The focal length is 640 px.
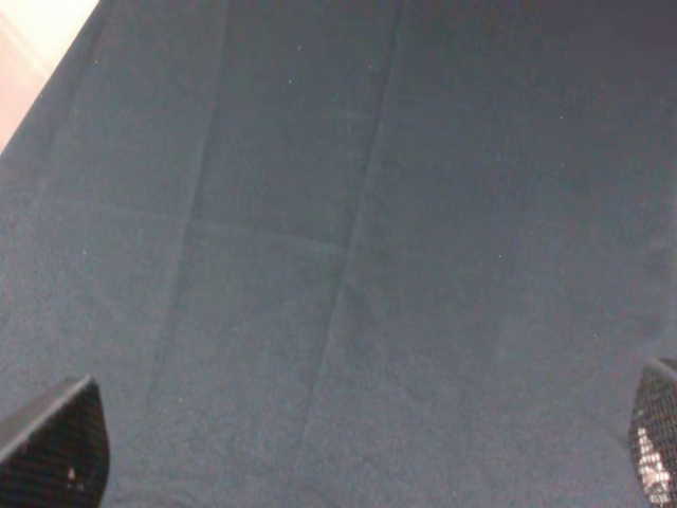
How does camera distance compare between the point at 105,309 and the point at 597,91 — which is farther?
the point at 597,91

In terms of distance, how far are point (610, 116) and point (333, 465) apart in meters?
0.324

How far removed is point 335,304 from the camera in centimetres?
38.7

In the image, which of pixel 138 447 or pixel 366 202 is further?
pixel 366 202

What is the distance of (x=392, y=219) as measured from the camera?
1.378ft

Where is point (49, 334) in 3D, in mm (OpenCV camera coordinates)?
(-162, 47, 365)

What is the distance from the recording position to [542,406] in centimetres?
36.5

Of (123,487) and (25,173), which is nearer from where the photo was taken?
(123,487)

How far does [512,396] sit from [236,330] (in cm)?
16.2

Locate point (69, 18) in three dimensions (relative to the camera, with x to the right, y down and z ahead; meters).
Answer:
(-0.215, -0.185, 0.519)

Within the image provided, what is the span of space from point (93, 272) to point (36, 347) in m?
0.053

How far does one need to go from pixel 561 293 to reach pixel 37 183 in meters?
0.338

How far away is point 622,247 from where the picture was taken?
0.423 m

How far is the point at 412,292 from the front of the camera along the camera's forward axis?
394mm

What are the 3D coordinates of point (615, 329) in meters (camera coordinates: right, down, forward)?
(0.168, 0.048, 0.393)

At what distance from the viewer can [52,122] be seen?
1.446ft

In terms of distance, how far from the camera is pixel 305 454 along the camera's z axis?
1.122 feet

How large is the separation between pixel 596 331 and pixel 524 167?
0.407ft

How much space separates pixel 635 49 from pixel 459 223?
0.229m

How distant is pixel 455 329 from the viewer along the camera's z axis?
38.5cm

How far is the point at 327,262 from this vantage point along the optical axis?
0.400 metres
